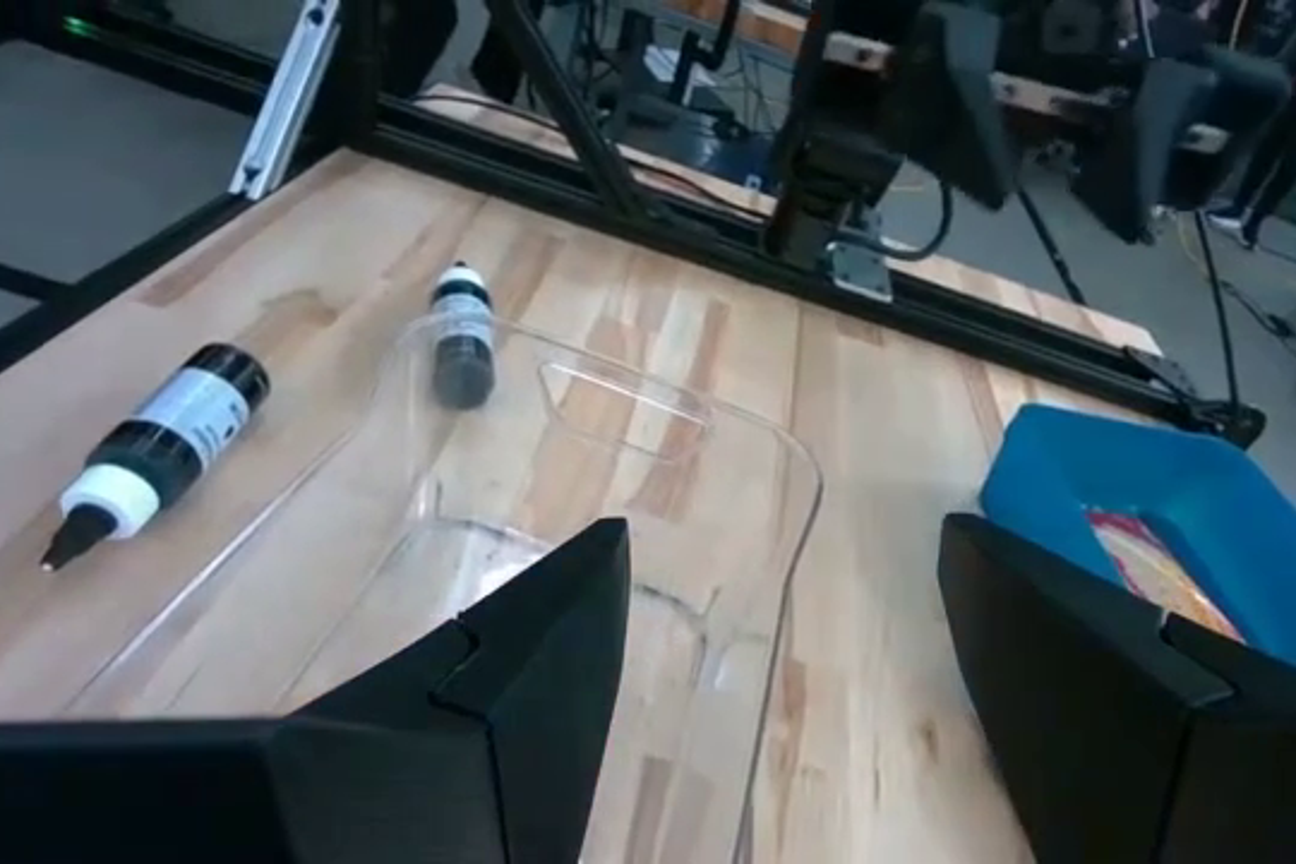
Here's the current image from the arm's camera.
Prompt: What is the true length of the black bottle seen at (154, 454), not its size in pixels? Reply in plain English.
Response: The length of the black bottle seen at (154, 454) is about 11.4 cm.

Prompt: how wide would u say the black bottle seen at (154, 454) is
Reply in plain English.
Response: To grasp the black bottle seen at (154, 454), the gripper must open about 3.5 cm.

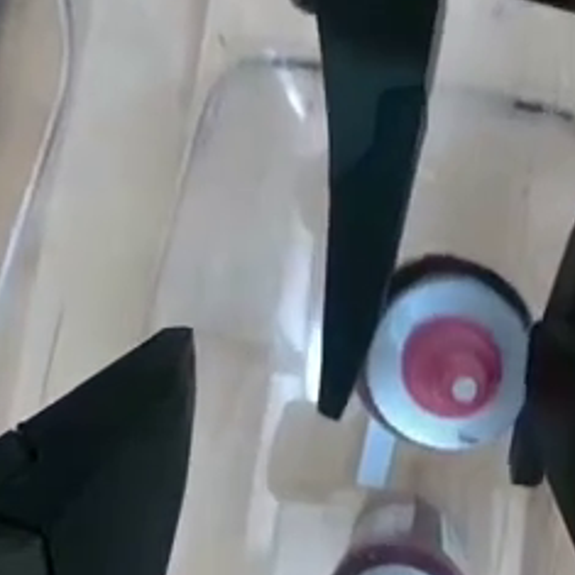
Prompt: how wide would u say the red cap seen at (451, 360) is
Reply in plain English.
Response: To grasp the red cap seen at (451, 360), the gripper must open about 1.5 cm.

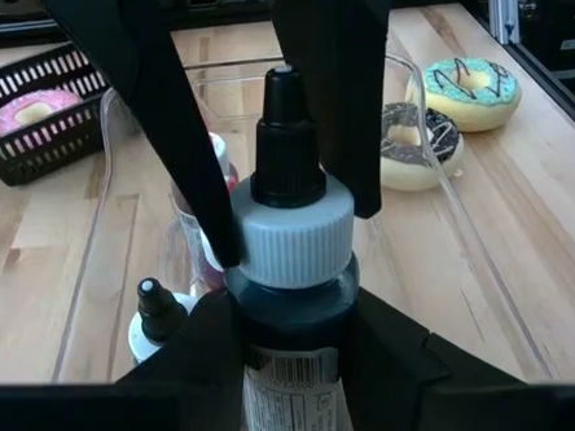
Prompt: how wide would u say the doughnut seen at (473, 88) is
Reply in plain English.
Response: To grasp the doughnut seen at (473, 88), the gripper must open about 7.4 cm.

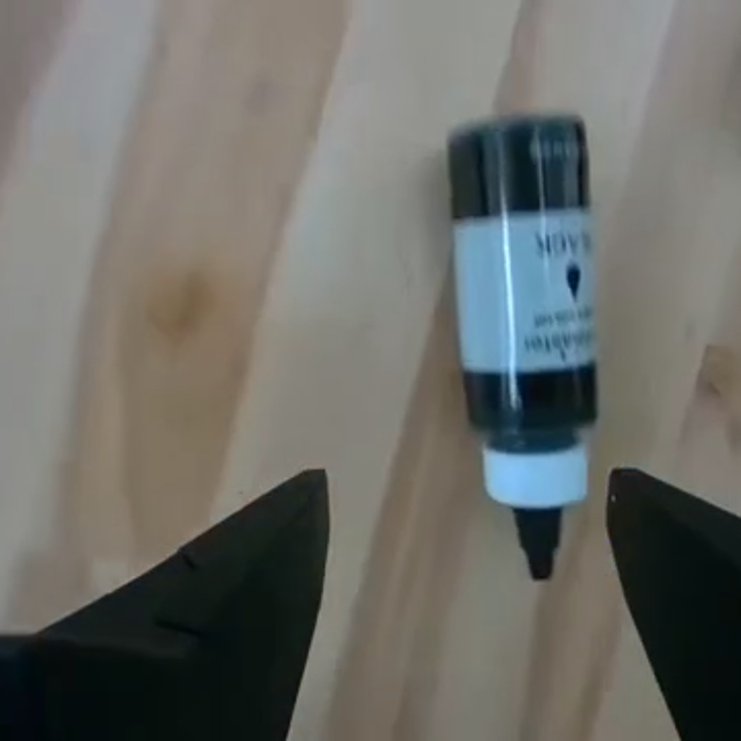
Prompt: how wide would u say the black food-colour bottle seen at (523, 250) is
Reply in plain English.
Response: To grasp the black food-colour bottle seen at (523, 250), the gripper must open about 3.3 cm.

